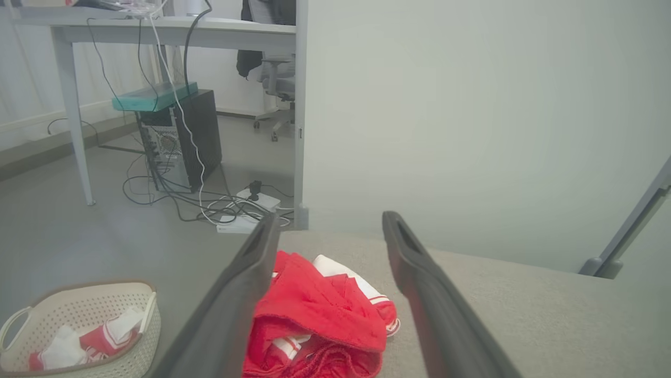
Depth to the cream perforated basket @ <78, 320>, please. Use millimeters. 659
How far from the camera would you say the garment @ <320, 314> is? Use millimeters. 292
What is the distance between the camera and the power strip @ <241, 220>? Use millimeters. 1202
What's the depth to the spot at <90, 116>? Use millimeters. 1991
